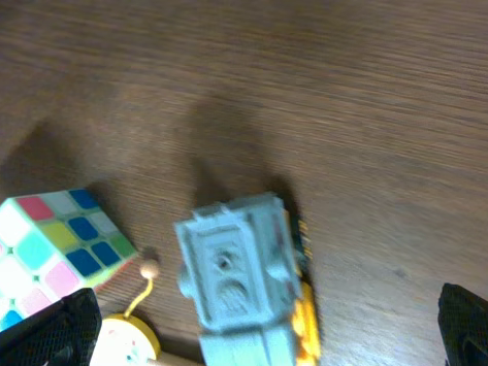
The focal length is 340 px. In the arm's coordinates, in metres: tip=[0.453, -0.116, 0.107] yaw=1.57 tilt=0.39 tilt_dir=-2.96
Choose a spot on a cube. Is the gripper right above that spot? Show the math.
Cube: at (49, 247)
Going straight down, the gripper lands at: (268, 264)
Offset right in the image ≈ -0.108 m
Offset up in the image ≈ 0.001 m
Image right, in the arm's axes = (cos(yaw), sin(yaw)) = (cos(1.57), sin(1.57)) = (0.001, 1.000)
Image up, in the arm's axes = (-sin(yaw), cos(yaw)) = (-1.000, 0.001)
Move = offset right × image right + offset up × image up = -0.108 × (0.001, 1.000) + 0.001 × (-1.000, 0.001) = (-0.001, -0.108) m
Goal = tip + move = (0.453, -0.116) + (-0.001, -0.108) = (0.452, -0.224) m
Length of the move = √((-0.001)² + (-0.108)²) = 0.108 m
Lined up (within 0.02 m)? 0.108 ≥ 0.02, so no
